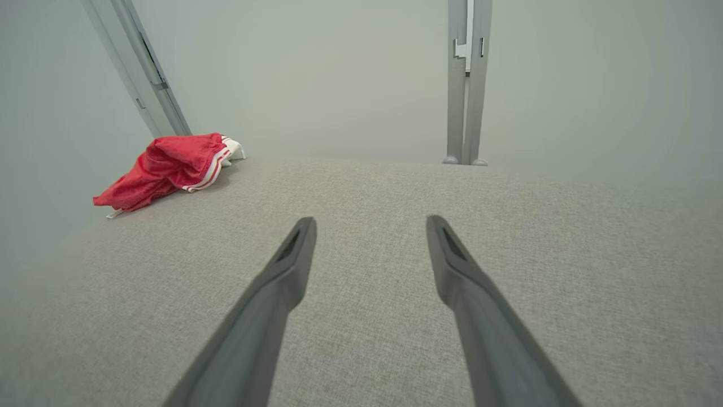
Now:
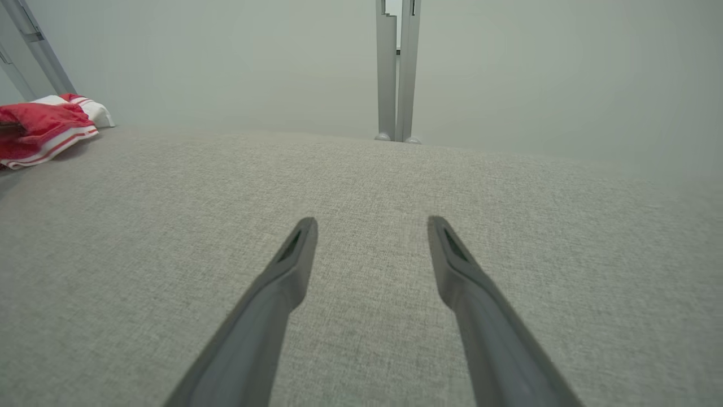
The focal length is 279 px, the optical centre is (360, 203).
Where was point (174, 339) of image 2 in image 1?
[368, 295]
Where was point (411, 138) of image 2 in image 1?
[478, 160]
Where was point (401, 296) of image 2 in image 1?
[513, 274]
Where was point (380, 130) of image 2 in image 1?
[449, 154]
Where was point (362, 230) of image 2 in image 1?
[474, 232]
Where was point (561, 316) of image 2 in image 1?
[631, 288]
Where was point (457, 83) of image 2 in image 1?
[523, 111]
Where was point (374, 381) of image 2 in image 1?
hidden
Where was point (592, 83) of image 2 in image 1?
[656, 106]
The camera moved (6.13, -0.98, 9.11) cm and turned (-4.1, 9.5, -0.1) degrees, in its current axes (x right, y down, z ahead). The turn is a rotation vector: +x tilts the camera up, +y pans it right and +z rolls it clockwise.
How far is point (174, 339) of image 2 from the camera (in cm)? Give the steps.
In image 1: (368, 295)
Lens distortion: small
With the camera's turn undone = (368, 295) rotated by (4.1, -9.5, 0.1) degrees = (322, 274)
Disparity in x = 322 - 174 = 148 px
Pixels from centre = 322 - 360 = -38 px
Depth = (focal length × move right - pixels from centre × move ahead) / disparity = (279 × 6.13 - (-38) × 9.11) / 148 = (1710.27 - (-346.18)) / 148 = 2056.45 / 148 = 13.9 cm
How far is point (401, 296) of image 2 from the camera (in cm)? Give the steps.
In image 1: (513, 274)
Lens distortion: small
With the camera's turn undone = (513, 274) rotated by (4.1, -9.5, 0.1) degrees = (456, 249)
Disparity in x = 456 - 401 = 55 px
Pixels from centre = 456 - 360 = 96 px
Depth = (focal length × move right - pixels from centre × move ahead) / disparity = (279 × 6.13 - 96 × 9.11) / 55 = (1710.27 - 874.56) / 55 = 835.71 / 55 = 15.2 cm
